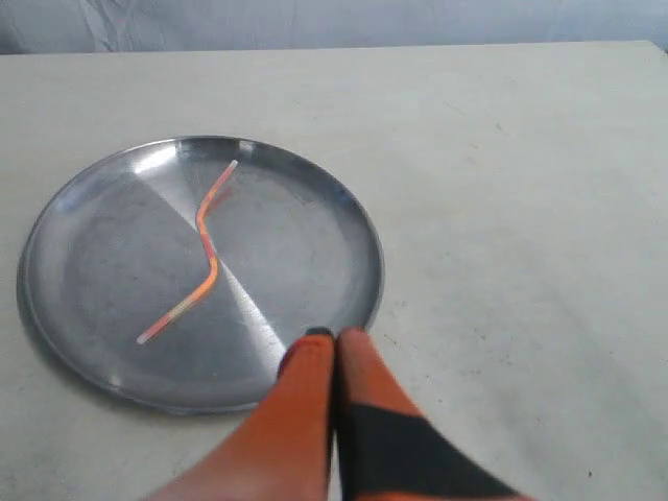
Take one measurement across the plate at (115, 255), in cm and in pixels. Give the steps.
True span ≈ 26.0 cm
Opposite edges: (62, 360), (331, 175)
Span in pixels = √((331 - 62)² + (360 - 175)²) = 326 px
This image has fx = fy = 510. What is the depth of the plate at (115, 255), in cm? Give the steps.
Depth = focal length · true span / span in pixels = 510 · 26.0 / 326 = 40.7 cm
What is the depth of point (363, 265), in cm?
42.0
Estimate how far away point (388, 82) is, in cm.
63.8
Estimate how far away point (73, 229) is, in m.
0.390
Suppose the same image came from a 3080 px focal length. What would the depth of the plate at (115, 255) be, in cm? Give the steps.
Depth = focal length · true span / span in pixels = 3080 · 26.0 / 326 = 245.6 cm
